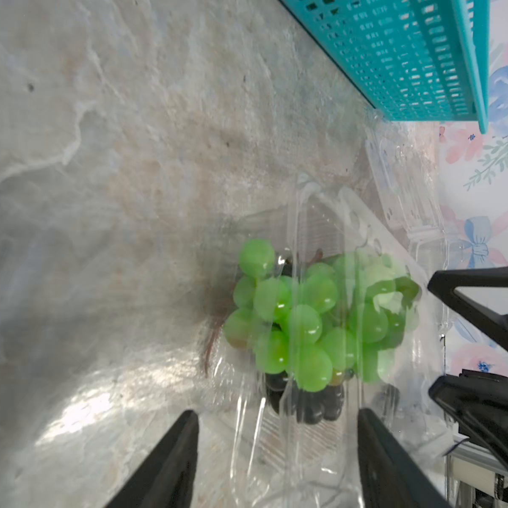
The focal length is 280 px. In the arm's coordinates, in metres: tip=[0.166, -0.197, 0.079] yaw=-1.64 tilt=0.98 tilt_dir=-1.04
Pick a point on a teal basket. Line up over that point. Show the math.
Teal basket: at (408, 48)
Spot straight below the gripper: (171, 372)
Error right in the picture: about 0.151 m
Error up in the picture: about 0.202 m
Picture right, in the arm's axes = (cos(yaw), sin(yaw)) = (cos(-1.64), sin(-1.64)) = (-0.069, -0.998)
Picture up, in the arm's axes = (-sin(yaw), cos(yaw)) = (0.998, -0.069)
Move = error right * picture right + error up * picture up = 0.151 * (-0.069, -0.998) + 0.202 * (0.998, -0.069) = (0.191, -0.165) m
Goal = tip + move = (0.166, -0.197) + (0.191, -0.165) = (0.357, -0.362) m
Distance to move = sqrt(0.191^2 + (-0.165)^2) = 0.252 m
Lined up before moving (within 0.02 m)? 0.252 >= 0.02, so no
